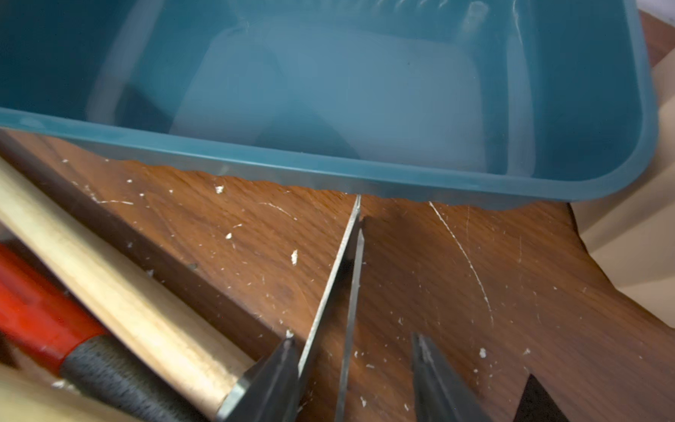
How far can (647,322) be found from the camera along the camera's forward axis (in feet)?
0.49

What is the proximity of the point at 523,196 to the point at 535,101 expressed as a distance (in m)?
0.12

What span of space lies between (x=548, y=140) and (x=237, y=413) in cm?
21.6

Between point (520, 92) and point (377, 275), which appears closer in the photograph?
point (377, 275)

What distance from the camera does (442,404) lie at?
6.5 centimetres

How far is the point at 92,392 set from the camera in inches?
5.13

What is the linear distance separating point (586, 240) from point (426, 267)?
0.354 feet

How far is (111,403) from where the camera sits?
0.13 meters

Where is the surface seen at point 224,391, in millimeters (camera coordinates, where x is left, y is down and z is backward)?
(54, 80, -124)

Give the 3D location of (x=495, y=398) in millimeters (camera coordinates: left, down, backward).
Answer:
(-91, 101, -144)

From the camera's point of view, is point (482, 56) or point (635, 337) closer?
point (635, 337)

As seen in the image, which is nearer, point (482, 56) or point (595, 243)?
point (595, 243)

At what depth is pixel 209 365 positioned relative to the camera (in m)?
0.13

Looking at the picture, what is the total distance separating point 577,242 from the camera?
0.17 metres

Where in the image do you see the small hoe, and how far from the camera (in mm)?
(327, 291), 163 mm

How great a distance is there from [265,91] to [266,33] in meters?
0.06

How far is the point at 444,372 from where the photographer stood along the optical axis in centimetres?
7.3

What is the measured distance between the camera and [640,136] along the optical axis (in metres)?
0.11
